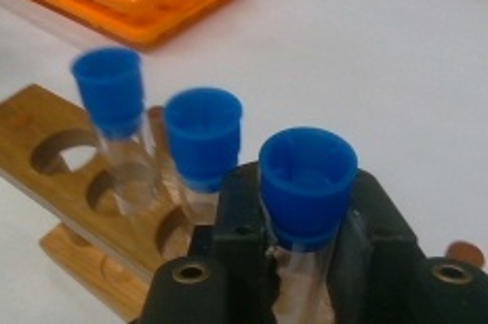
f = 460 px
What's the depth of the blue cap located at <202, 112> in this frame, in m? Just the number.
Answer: 0.081
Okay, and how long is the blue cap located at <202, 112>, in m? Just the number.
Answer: 0.020
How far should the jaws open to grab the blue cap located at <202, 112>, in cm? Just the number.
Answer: 1.2
